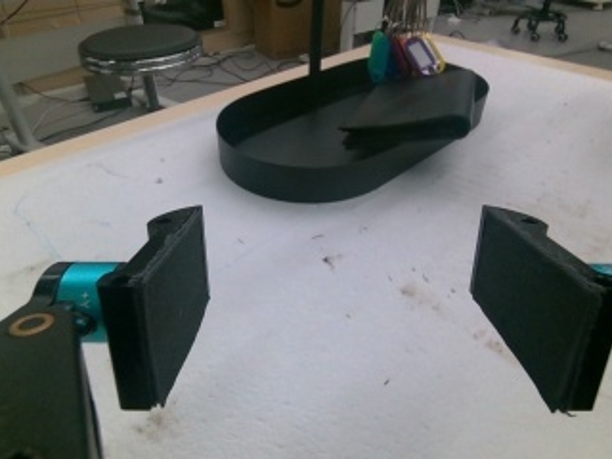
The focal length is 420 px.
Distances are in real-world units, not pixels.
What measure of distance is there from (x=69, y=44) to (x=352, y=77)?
1547mm

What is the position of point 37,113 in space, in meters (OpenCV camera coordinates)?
(-1.261, -0.544, 1.928)

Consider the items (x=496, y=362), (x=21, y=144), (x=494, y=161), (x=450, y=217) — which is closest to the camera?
(x=496, y=362)

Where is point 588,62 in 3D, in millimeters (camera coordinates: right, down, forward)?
(1678, -996, 2455)

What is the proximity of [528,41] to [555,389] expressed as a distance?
3.339 metres

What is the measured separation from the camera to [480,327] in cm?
21.5

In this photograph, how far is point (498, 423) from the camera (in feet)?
0.577

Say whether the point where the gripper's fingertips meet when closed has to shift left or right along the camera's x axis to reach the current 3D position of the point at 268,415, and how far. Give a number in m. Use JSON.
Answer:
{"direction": "left", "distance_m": 0.025}

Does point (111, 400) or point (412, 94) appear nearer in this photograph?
point (111, 400)

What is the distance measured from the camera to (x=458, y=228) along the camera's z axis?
27.9 centimetres

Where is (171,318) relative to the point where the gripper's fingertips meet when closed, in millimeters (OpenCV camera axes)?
(-36, 11, -30)

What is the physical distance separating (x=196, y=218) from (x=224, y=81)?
2327 millimetres

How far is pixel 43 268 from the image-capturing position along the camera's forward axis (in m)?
0.247

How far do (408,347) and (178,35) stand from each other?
1152mm

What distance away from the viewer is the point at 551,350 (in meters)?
0.078

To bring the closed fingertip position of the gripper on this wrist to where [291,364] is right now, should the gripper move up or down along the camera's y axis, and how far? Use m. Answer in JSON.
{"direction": "down", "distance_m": 0.057}

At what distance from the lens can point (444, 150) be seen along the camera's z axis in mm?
365

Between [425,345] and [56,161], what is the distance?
328 millimetres

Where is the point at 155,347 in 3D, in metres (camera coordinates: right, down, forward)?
(-0.028, 0.022, 0.077)

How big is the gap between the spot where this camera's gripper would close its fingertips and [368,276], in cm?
13.4

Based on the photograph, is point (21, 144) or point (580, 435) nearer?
point (580, 435)

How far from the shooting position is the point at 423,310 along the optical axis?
224 millimetres

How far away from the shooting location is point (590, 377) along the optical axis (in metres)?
0.073

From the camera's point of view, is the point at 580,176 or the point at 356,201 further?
the point at 580,176

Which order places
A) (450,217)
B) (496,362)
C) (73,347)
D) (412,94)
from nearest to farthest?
(73,347) < (496,362) < (450,217) < (412,94)

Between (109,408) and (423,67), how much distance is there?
0.404 meters

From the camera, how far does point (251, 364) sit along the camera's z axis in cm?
19.8
